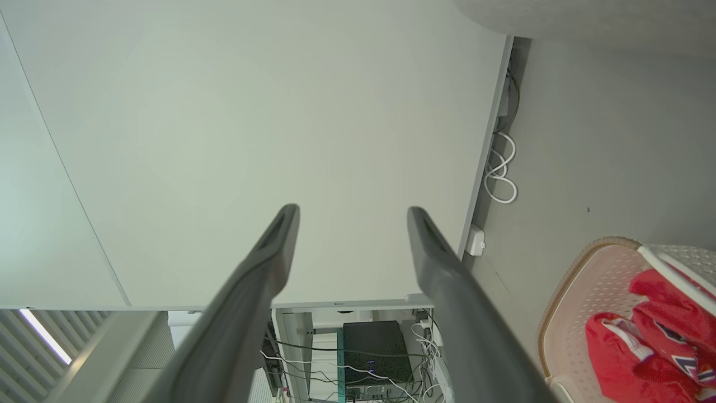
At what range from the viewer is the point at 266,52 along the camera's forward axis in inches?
24.07

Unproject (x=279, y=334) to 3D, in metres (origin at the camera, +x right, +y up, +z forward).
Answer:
(-0.305, -0.549, 1.100)

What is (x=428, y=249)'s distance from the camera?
81mm

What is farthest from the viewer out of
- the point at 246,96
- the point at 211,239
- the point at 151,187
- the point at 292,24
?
the point at 211,239

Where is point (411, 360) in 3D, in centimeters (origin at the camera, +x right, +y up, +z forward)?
(39.8, -113.0, 188.7)

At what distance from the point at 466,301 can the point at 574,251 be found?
654mm

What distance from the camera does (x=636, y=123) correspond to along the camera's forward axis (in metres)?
0.42

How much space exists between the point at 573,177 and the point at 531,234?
0.615ft

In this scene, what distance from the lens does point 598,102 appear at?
48.9 cm

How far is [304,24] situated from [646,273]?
0.74 m

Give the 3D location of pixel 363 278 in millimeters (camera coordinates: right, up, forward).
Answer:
(30, -279, 962)

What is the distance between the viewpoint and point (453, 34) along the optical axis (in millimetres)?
624

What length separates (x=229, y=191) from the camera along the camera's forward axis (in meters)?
0.76

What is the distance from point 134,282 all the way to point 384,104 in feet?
3.22

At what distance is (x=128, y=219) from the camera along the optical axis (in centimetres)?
77.5

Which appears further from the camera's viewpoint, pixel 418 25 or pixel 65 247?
pixel 65 247

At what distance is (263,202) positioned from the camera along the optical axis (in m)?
0.79

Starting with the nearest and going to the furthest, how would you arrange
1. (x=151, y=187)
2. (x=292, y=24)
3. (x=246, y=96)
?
(x=292, y=24), (x=246, y=96), (x=151, y=187)

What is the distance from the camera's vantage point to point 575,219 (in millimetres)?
549

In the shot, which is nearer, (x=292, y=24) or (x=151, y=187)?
(x=292, y=24)

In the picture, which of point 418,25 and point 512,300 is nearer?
point 418,25

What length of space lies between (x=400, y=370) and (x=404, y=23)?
2012mm

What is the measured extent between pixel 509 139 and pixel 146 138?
957mm
